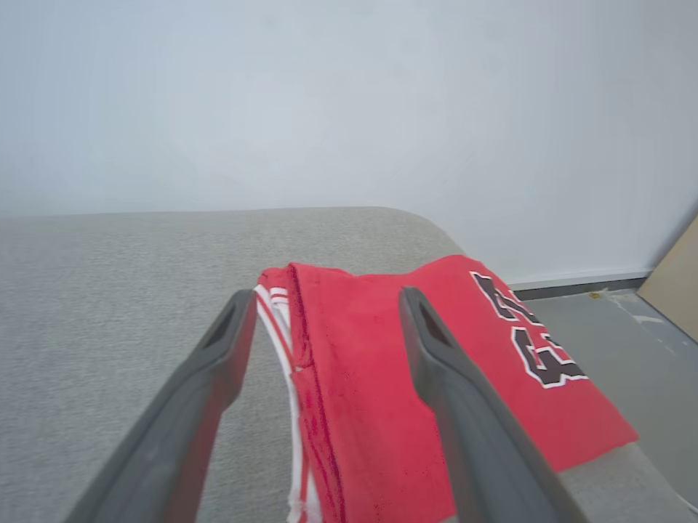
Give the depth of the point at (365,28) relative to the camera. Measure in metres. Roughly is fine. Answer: ~0.45 metres
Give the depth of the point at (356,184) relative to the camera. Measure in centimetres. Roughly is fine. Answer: ~56 centimetres
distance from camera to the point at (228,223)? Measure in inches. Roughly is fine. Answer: ~14 inches
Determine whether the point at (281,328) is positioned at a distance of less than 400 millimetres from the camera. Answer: yes
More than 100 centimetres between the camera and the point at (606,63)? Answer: no
